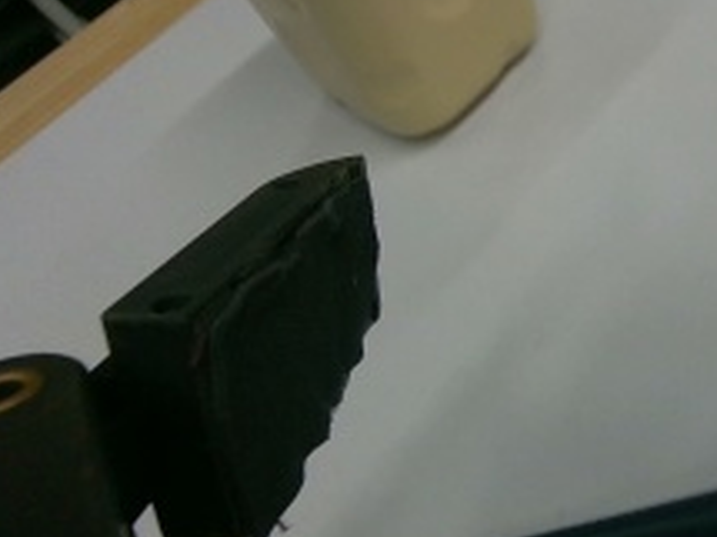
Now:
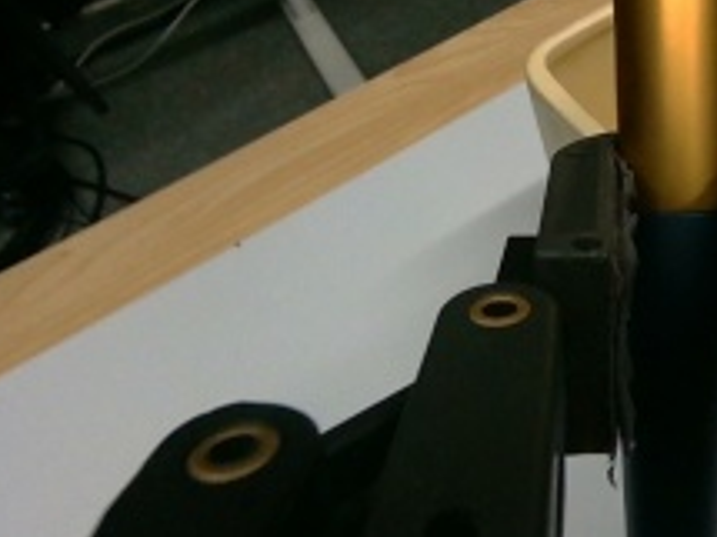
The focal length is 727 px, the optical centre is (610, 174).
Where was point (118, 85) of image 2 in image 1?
out of view
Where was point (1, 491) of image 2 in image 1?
out of view
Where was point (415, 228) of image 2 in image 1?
[162, 108]
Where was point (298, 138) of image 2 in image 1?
[39, 81]
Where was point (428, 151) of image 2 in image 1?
[165, 45]
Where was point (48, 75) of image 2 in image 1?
out of view
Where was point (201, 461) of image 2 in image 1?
on the gripper
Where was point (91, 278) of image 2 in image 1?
out of view
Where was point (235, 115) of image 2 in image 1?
hidden
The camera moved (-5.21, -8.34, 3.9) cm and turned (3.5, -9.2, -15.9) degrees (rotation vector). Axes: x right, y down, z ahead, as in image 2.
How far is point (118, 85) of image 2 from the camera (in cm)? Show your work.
In image 1: out of view, so can't triangulate
Depth ~ 161.2 cm
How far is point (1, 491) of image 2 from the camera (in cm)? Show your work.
In image 1: out of view, so can't triangulate
Depth ~ 27.1 cm
